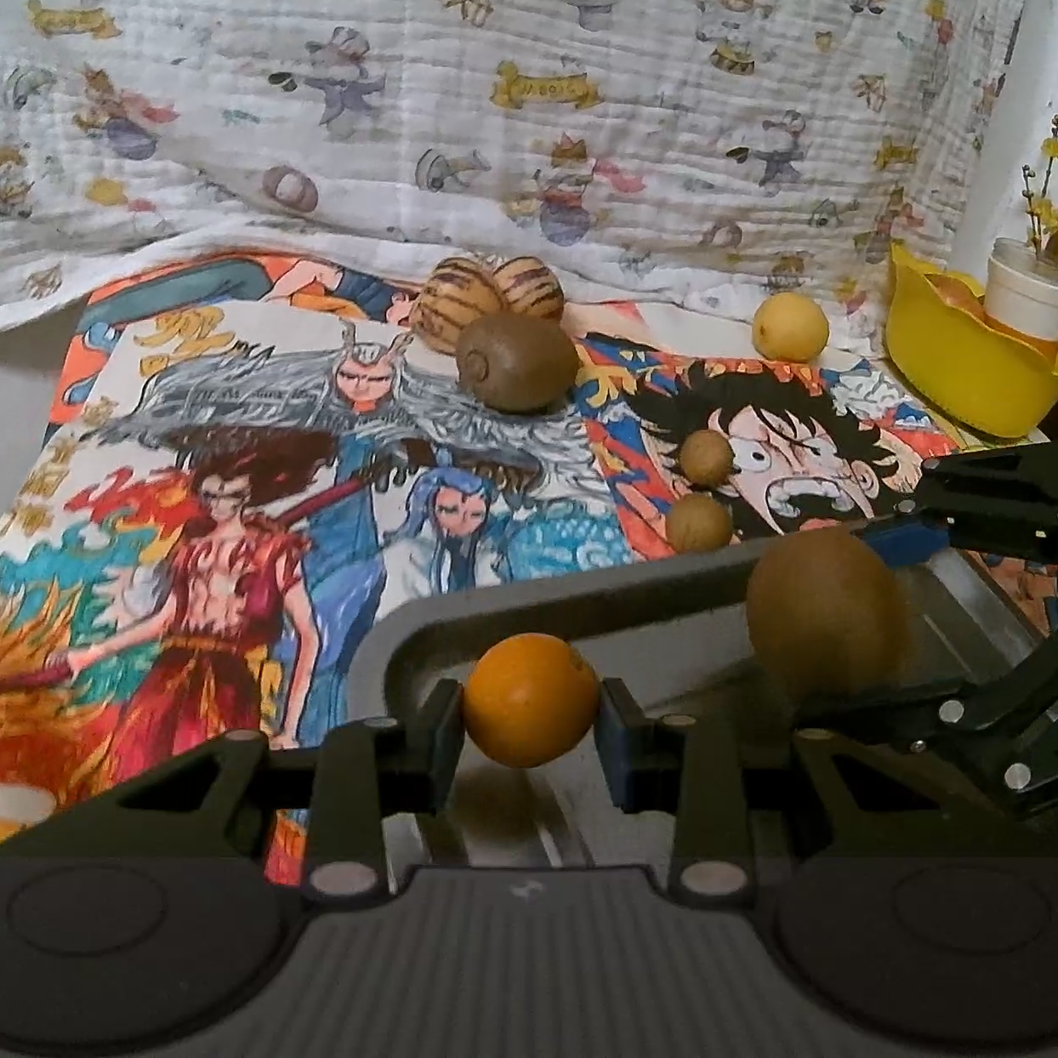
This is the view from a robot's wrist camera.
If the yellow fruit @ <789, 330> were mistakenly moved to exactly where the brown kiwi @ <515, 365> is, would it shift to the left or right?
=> left
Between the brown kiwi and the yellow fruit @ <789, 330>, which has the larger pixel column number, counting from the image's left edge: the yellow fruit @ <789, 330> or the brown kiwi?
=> the yellow fruit
